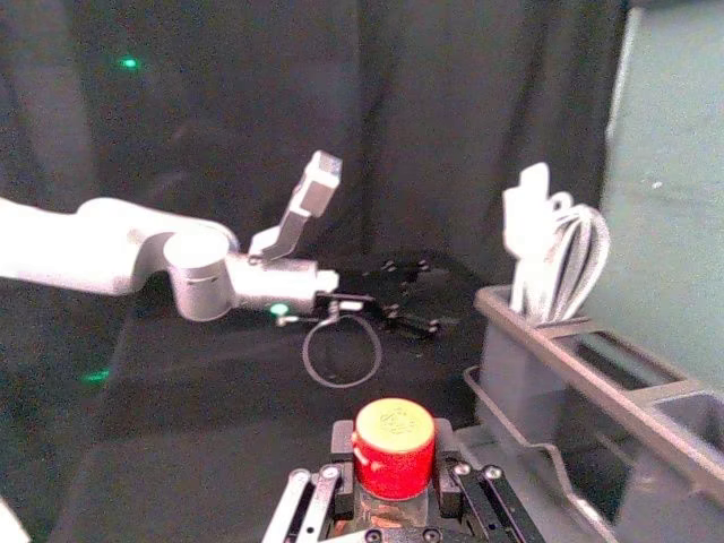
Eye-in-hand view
Depth estimate for the red cap seen at column 395, row 449, please.
0.144m
For this image, determine the depth of point column 471, row 45.
0.817m
Distance of point column 173, row 456 from the lens?
0.401m
What is the range offset of point column 346, row 77 behind point column 545, row 175?
0.430m
So which is further, point column 100, row 148 or point column 422, row 446?
Point column 100, row 148
What's the distance from my viewpoint to point column 270, row 109?
0.774m
